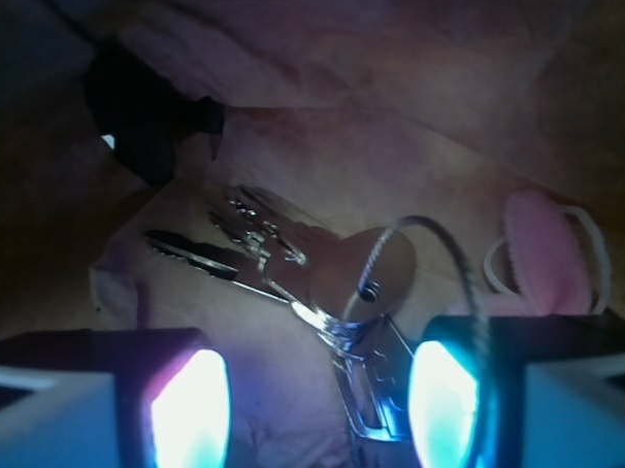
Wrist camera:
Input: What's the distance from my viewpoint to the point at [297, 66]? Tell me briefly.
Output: The point at [297, 66] has a depth from the camera of 0.067 metres.
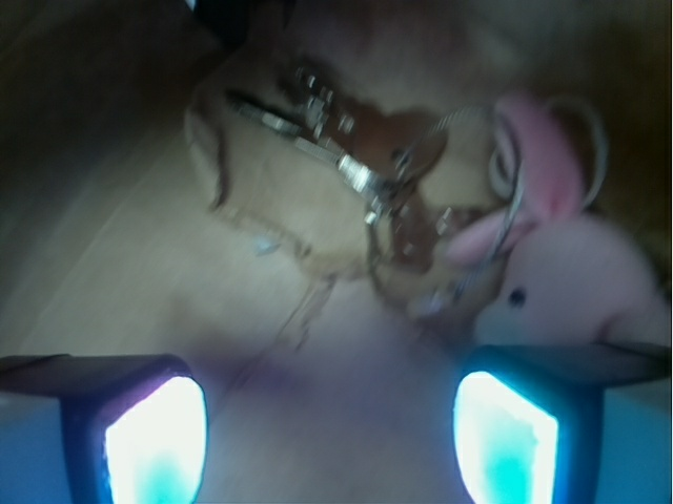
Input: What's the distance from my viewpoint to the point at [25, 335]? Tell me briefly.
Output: The point at [25, 335] has a depth from the camera of 0.109 metres.
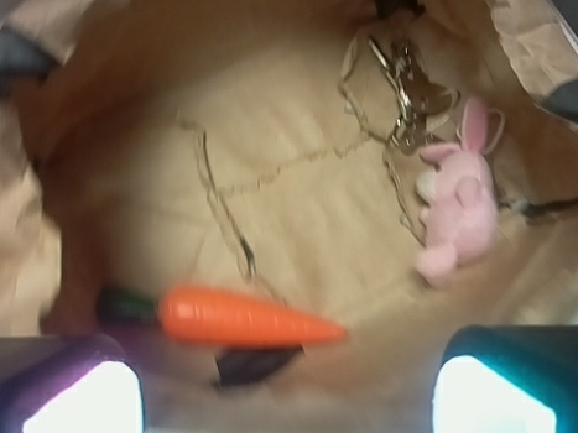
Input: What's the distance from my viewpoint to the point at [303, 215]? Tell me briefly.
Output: The point at [303, 215] has a depth from the camera of 0.257 metres.
